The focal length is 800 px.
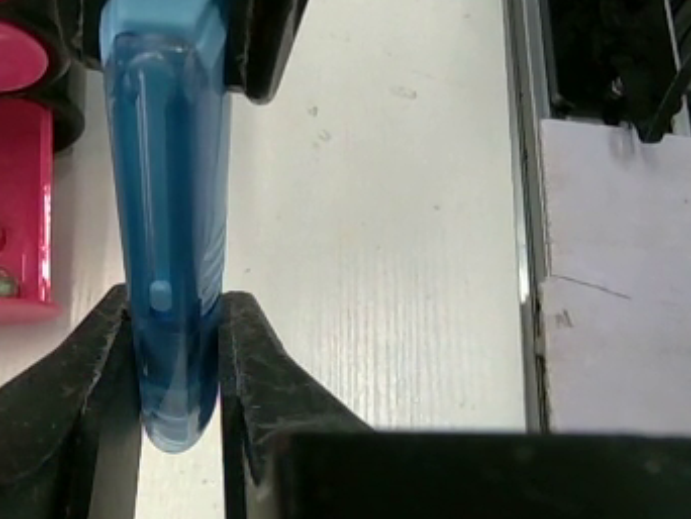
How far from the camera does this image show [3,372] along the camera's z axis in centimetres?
34.3

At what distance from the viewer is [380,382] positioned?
37.9 centimetres

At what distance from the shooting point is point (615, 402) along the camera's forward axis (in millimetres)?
398

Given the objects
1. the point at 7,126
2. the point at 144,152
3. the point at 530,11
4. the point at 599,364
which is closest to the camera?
the point at 144,152

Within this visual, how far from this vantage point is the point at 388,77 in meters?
0.44

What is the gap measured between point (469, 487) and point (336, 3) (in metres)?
0.44

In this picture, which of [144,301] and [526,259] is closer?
[144,301]

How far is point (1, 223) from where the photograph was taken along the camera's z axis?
35.5 centimetres

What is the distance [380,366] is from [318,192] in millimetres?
92

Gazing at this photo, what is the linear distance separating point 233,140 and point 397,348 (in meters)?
0.13

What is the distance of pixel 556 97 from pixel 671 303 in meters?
0.12

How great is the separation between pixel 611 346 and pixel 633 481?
15.33 inches

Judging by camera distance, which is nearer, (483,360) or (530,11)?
(483,360)

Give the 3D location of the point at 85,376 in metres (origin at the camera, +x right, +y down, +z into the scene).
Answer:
(-0.032, 0.015, 0.096)

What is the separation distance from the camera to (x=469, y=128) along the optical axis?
0.44 m

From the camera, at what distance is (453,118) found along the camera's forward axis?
437 millimetres

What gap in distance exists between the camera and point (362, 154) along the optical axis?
0.42 metres

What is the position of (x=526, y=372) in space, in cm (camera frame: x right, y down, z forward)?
(8.3, 5.3, 39.5)

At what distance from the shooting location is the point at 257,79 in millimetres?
90

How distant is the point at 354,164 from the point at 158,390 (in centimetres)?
30.5

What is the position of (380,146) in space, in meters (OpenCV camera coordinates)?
(0.018, -0.060, 0.422)

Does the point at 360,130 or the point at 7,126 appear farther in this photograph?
the point at 360,130

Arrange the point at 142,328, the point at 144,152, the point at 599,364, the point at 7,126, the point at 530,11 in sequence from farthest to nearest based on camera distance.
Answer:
the point at 530,11
the point at 599,364
the point at 7,126
the point at 142,328
the point at 144,152
